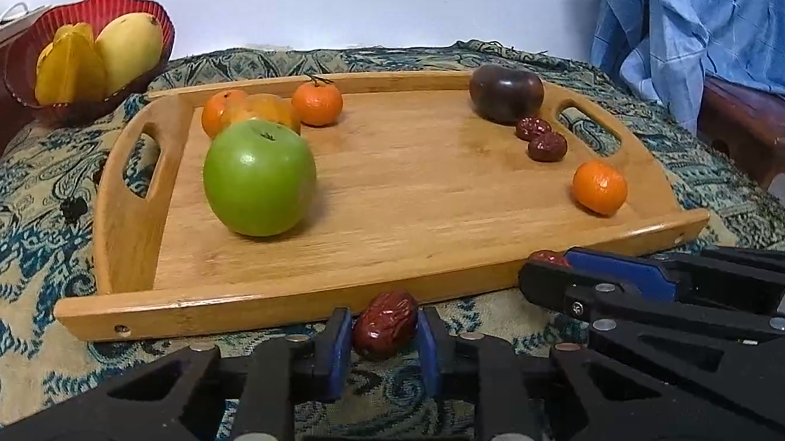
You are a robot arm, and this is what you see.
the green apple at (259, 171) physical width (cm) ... 5.9
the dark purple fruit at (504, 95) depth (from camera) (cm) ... 34.6
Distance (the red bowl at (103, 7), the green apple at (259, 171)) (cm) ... 48.5
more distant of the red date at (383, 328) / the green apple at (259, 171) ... green apple
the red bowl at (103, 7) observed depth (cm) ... 45.6
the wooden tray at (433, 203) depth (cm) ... 26.7
